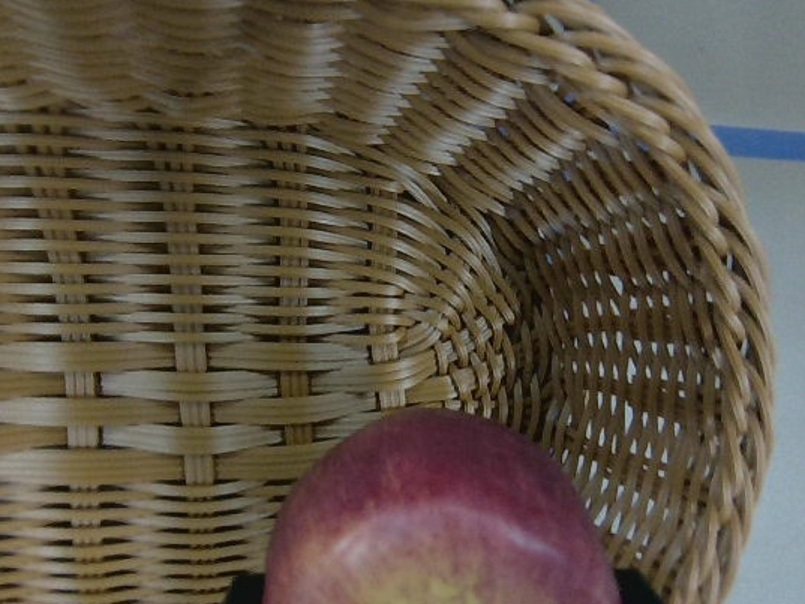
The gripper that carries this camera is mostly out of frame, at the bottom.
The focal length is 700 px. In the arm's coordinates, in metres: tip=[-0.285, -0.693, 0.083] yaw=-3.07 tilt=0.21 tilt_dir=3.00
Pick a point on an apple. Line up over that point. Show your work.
Apple: at (441, 577)
Spot straight below the gripper: (433, 600)
Gap right in the image ≈ -0.009 m
Gap up in the image ≈ 0.026 m
Image right, in the arm's axes = (cos(yaw), sin(yaw)) = (cos(-3.07), sin(-3.07)) = (-0.997, -0.072)
Image up, in the arm's axes = (-sin(yaw), cos(yaw)) = (0.072, -0.997)
Move = gap right × image right + gap up × image up = -0.009 × (-0.997, -0.072) + 0.026 × (0.072, -0.997) = (0.011, -0.025) m
New position = tip + move = (-0.285, -0.693) + (0.011, -0.025) = (-0.274, -0.718) m
Distance to move = √(0.011² + (-0.025)²) = 0.027 m
Lined up before moving (within 0.02 m)? 0.027 ≥ 0.02, so no
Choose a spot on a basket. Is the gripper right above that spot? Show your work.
Basket: at (218, 228)
Spot straight below the gripper: (433, 600)
Gap right in the image ≈ -0.044 m
Gap up in the image ≈ 0.086 m
Image right, in the arm's axes = (cos(yaw), sin(yaw)) = (cos(-3.07), sin(-3.07)) = (-0.997, -0.072)
Image up, in the arm's axes = (-sin(yaw), cos(yaw)) = (0.072, -0.997)
Move = gap right × image right + gap up × image up = -0.044 × (-0.997, -0.072) + 0.086 × (0.072, -0.997) = (0.050, -0.083) m
New position = tip + move = (-0.285, -0.693) + (0.050, -0.083) = (-0.235, -0.776) m
Distance to move = √(0.050² + (-0.083)²) = 0.097 m
Lined up (within 0.02 m)? 0.097 ≥ 0.02, so no
